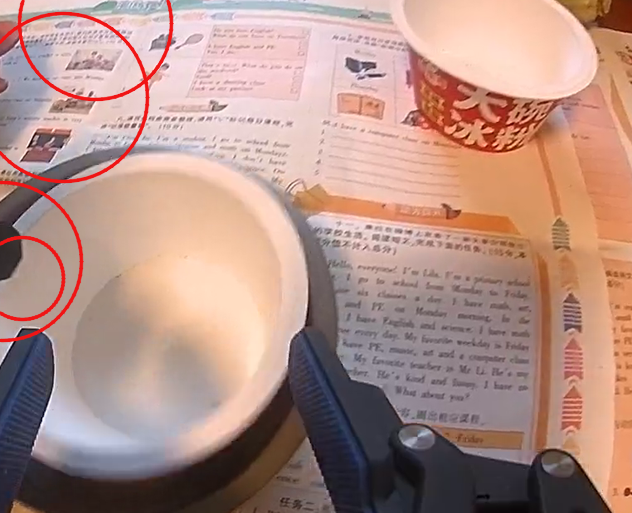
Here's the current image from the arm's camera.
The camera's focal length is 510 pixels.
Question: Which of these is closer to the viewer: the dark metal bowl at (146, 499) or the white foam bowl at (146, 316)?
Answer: The dark metal bowl

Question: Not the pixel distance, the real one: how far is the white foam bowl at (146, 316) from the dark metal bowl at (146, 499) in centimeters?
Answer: Approximately 6.8 centimeters

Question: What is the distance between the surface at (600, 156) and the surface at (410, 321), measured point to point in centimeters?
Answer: Approximately 15.1 centimeters

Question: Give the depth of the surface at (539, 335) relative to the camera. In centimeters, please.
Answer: Approximately 19.4 centimeters

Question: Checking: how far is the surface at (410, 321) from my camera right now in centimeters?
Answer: Approximately 19.8 centimeters

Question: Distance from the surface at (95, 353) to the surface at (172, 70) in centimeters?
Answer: Approximately 18.1 centimeters

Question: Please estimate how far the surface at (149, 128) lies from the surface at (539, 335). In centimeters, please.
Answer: Approximately 21.3 centimeters

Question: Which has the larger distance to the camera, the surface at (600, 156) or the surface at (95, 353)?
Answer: The surface at (600, 156)

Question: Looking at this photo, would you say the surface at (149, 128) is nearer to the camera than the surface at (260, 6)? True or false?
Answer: True

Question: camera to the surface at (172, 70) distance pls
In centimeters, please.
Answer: Approximately 27.4 centimeters

